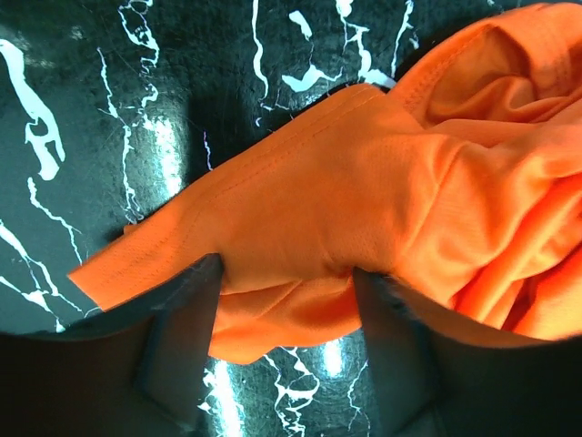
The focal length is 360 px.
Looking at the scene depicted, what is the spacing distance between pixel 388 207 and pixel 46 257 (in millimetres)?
152

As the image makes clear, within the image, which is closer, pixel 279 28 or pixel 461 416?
pixel 461 416

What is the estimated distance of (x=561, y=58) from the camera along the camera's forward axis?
134mm

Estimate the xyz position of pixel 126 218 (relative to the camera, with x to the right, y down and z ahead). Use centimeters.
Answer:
(-7.4, -0.2, 15.9)

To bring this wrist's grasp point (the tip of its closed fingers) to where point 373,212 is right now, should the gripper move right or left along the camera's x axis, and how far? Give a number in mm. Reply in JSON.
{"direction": "right", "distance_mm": 31}

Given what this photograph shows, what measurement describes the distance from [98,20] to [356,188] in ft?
0.374

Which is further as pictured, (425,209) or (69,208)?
(69,208)

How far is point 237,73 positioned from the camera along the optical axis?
0.142 metres

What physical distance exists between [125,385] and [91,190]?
0.366 feet

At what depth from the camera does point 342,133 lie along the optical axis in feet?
0.449

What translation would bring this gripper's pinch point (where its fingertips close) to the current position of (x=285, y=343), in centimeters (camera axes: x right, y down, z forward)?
(-0.1, 3.6, 1.2)

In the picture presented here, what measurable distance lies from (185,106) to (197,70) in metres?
0.015

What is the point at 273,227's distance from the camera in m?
0.139

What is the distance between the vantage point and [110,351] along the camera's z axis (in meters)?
0.061

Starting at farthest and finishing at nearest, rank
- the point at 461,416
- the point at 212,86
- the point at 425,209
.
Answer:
the point at 212,86
the point at 425,209
the point at 461,416

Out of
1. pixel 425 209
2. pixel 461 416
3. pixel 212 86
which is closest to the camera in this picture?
pixel 461 416

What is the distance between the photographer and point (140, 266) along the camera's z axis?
0.507ft

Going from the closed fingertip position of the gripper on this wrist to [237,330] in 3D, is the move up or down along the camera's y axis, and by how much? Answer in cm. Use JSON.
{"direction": "down", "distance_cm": 2.9}

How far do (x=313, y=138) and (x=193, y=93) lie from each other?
5.2cm

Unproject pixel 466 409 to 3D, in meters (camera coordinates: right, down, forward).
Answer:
(0.030, 0.033, 0.061)

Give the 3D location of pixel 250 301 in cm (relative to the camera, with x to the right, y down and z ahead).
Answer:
(-1.7, 3.3, 14.7)

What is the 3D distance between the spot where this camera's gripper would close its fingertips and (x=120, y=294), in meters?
0.077

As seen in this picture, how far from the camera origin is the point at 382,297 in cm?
11.0

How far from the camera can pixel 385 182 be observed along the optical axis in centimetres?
12.5

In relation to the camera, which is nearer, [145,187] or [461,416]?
[461,416]

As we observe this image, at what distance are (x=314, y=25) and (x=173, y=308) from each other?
11.7 cm

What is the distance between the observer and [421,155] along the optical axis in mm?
122
